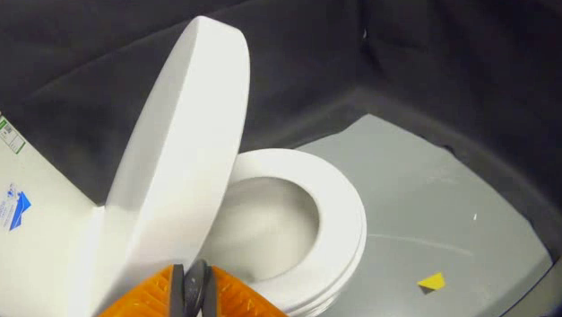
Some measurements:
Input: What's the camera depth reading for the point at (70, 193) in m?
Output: ~0.381 m
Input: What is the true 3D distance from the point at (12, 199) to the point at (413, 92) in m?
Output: ~1.025 m
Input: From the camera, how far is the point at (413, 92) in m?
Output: ~0.851 m
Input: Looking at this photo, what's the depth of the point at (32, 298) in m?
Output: ~0.225 m
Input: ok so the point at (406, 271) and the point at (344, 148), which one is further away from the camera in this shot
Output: The point at (344, 148)
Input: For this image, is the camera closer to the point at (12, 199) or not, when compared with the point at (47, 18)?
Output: Yes
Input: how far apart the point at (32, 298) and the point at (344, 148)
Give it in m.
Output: ~0.856 m
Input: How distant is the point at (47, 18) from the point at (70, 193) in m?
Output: ~0.536 m
